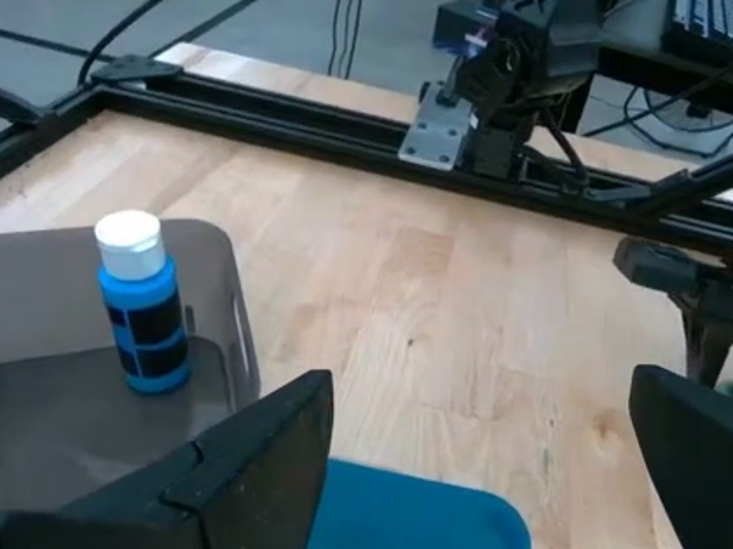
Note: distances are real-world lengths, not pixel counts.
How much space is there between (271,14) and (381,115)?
2.993 metres

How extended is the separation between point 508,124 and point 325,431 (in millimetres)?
419

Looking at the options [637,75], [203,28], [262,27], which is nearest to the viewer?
[637,75]

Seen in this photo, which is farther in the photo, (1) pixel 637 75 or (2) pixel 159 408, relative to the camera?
(1) pixel 637 75

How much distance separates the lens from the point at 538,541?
27.4 centimetres

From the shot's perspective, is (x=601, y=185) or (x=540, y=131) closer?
(x=601, y=185)

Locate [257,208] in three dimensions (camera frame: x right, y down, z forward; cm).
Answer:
(-8.5, -5.2, 46.3)

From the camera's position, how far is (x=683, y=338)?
0.392m

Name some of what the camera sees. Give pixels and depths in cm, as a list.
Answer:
- teal tray (423, 525): 23.8 cm
- blue label (143, 307): 27.7 cm

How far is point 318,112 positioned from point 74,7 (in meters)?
3.087

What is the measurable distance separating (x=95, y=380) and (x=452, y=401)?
0.201 metres

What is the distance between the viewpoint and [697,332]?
0.308m

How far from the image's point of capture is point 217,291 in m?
0.325

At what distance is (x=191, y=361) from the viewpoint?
339 millimetres

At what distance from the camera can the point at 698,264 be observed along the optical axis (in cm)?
31.1

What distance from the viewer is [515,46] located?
414 millimetres

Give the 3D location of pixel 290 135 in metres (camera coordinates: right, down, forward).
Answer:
(-0.067, -0.125, 0.521)

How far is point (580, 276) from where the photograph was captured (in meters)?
0.435
